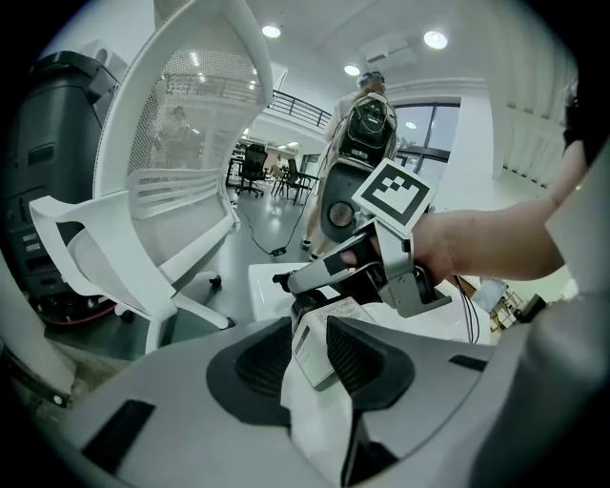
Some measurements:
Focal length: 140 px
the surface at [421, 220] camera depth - 119 mm
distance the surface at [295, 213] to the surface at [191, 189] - 2321 mm
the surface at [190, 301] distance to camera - 468 mm
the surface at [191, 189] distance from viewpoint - 280 mm
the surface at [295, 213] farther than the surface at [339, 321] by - 2456 mm
